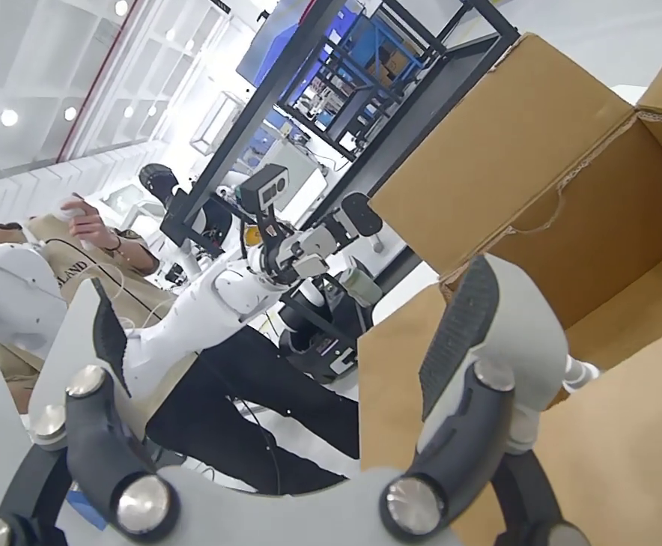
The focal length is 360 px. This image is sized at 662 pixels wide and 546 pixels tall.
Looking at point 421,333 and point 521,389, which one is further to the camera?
point 421,333

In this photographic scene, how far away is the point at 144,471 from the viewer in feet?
0.21

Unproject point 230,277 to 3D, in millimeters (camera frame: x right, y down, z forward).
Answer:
(-153, 13, 553)

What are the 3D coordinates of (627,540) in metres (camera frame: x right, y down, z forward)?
(0.136, 0.123, 0.172)

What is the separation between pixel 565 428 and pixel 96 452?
251mm

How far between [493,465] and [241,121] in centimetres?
83.1

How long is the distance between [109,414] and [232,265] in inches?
19.54

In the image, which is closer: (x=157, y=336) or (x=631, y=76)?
(x=157, y=336)

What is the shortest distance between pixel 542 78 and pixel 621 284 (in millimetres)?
231

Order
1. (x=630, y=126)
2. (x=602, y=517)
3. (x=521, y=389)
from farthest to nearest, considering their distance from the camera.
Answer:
(x=630, y=126), (x=602, y=517), (x=521, y=389)

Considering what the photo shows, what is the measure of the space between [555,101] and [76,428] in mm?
428

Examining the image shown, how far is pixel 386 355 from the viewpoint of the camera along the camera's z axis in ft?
1.30

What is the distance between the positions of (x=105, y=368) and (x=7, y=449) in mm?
356

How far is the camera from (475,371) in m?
0.08

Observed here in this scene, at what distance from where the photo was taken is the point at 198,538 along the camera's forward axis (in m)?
0.06

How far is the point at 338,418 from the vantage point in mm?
1154

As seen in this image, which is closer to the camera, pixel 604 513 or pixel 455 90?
pixel 604 513

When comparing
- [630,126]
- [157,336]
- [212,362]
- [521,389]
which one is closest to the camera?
[521,389]

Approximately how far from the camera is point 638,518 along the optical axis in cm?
17.4

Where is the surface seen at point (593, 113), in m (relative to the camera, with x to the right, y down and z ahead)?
(0.244, -0.145, 0.330)

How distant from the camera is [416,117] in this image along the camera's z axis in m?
0.89

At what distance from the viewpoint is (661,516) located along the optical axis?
0.549 feet

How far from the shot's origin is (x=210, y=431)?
35.77 inches
